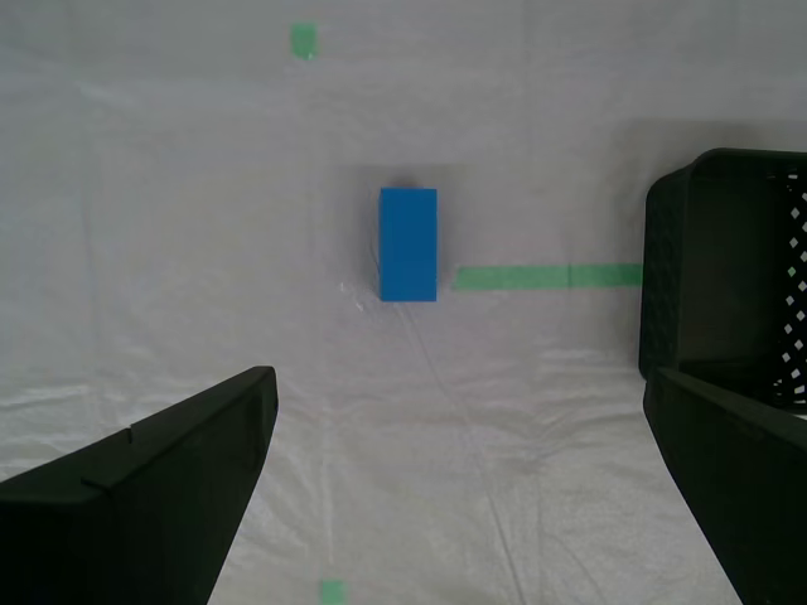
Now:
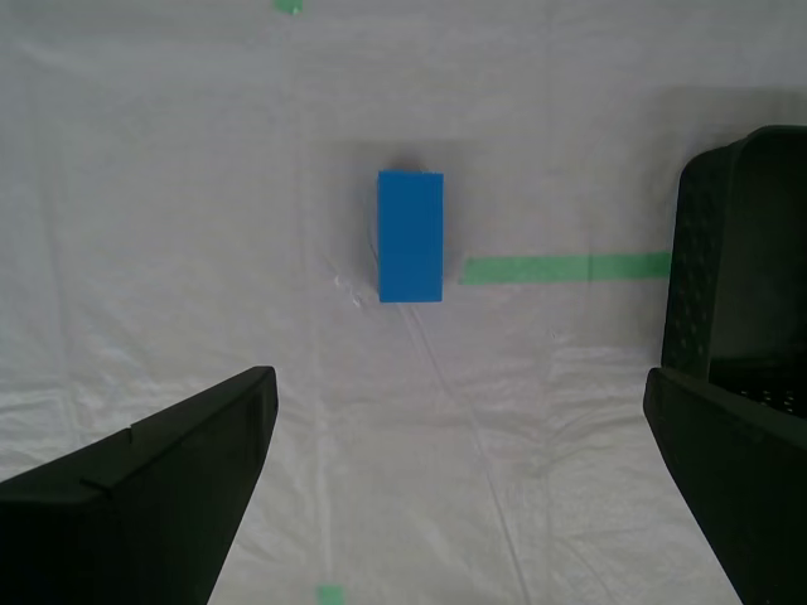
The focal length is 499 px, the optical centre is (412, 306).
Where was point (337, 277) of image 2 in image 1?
[342, 284]
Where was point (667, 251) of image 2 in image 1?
[639, 262]
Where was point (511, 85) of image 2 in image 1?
[495, 116]
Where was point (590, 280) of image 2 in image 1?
[570, 287]
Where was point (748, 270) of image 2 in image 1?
[712, 279]
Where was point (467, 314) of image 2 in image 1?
[459, 318]
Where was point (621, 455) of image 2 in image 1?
[605, 452]
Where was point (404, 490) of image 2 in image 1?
[402, 486]
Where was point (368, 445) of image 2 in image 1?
[369, 441]
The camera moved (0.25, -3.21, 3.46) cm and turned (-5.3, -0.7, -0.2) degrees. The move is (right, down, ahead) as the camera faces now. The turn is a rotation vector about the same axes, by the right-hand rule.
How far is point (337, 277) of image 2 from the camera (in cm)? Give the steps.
Same point in image 1: (342, 284)
Lens distortion: small
Without the rotation = (342, 284) rotated by (5.3, 0.7, 0.2) degrees = (348, 237)
Shift in y = 237 - 277 = -40 px
Pixels from centre = 237 - 306 = -69 px
Depth = (focal length · move down - pixels from centre · move ahead) / shift = (499 · (-3.21) - (-69) · 3.46) / (-40) = (-1601.79 - (-238.74)) / (-40) = -1363.05 / (-40) = 34.1 cm
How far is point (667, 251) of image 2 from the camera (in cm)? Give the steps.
Same point in image 1: (639, 262)
Lens distortion: small
Without the rotation = (639, 262) rotated by (5.3, 0.7, 0.2) degrees = (650, 215)
Shift in y = 215 - 251 = -36 px
Pixels from centre = 215 - 306 = -91 px
Depth = (focal length · move down - pixels from centre · move ahead) / shift = (499 · (-3.21) - (-91) · 3.46) / (-36) = (-1601.79 - (-314.86)) / (-36) = -1286.93 / (-36) = 35.7 cm
